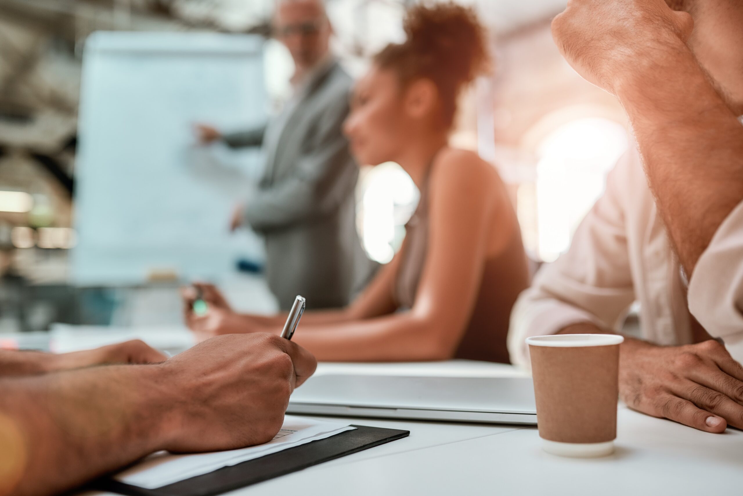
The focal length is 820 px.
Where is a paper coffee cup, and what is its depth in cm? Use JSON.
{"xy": [576, 392], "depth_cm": 66.8}
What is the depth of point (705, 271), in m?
0.770
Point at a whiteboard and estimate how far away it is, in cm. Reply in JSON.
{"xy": [162, 157], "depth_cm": 273.0}
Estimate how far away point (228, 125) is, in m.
2.825
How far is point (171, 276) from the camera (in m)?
2.545
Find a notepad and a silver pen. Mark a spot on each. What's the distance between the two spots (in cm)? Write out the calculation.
Notepad: pixel (218, 459), depth: about 67.7 cm
Silver pen: pixel (293, 318), depth: about 80.1 cm
Gap across the image: about 11.7 cm
Depth gap = 80.1 - 67.7 = 12.4 cm
Total distance = sqrt(gap across the image^2 + depth gap^2) = sqrt(11.7^2 + 12.4^2) = 17.0 cm
